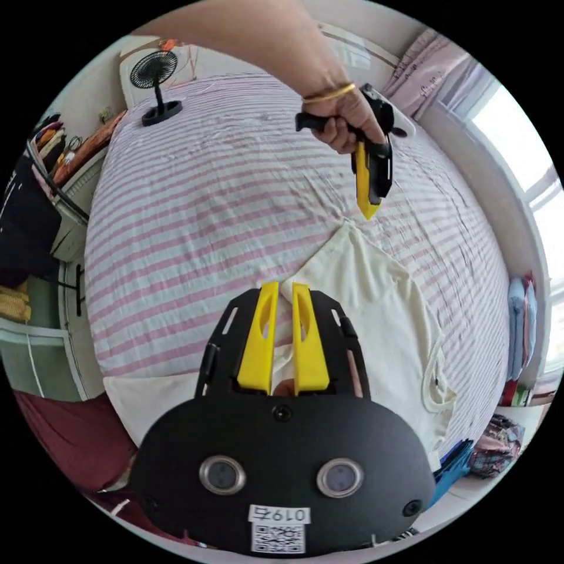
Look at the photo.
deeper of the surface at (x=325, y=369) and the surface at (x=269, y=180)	the surface at (x=269, y=180)
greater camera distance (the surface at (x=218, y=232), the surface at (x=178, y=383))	the surface at (x=218, y=232)
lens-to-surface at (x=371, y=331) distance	23 centimeters
